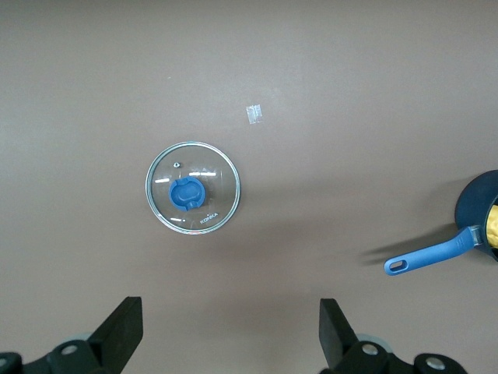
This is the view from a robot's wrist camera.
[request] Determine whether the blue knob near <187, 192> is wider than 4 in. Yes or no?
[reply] No.
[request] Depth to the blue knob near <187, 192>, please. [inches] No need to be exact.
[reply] 21 in.
